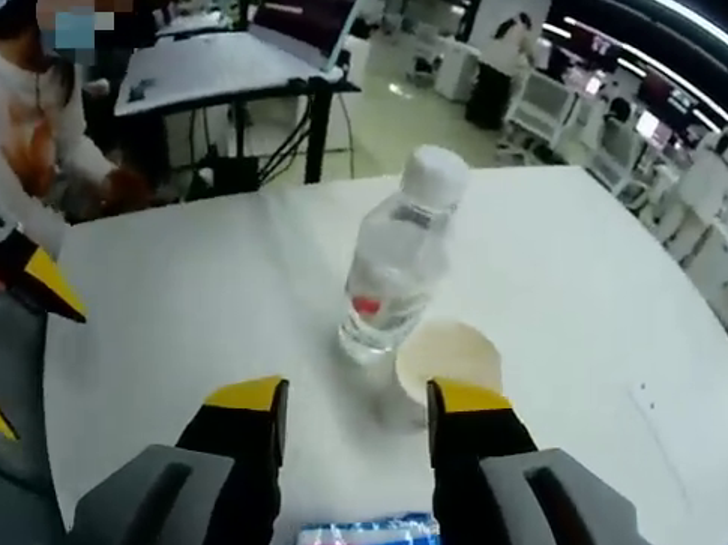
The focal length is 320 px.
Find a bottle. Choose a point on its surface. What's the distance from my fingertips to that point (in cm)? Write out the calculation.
Where the fingertips would meet: pixel (375, 359), depth ≈ 12.8 cm
Bottle: pixel (398, 261), depth ≈ 17.3 cm
Forward = object depth - fingertip depth = 17.3 - 12.8 = 4.5 cm
Right of the fingertips ≈ 1.6 cm
Down from the fingertips ≈ -3.7 cm
Straight-line distance = sqrt(forward^2 + right^2 + down^2) = sqrt(4.5^2 + 1.6^2 + (-3.7)^2) = 6.0 cm
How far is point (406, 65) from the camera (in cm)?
390.8
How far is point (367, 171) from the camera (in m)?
1.943
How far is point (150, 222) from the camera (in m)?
0.324
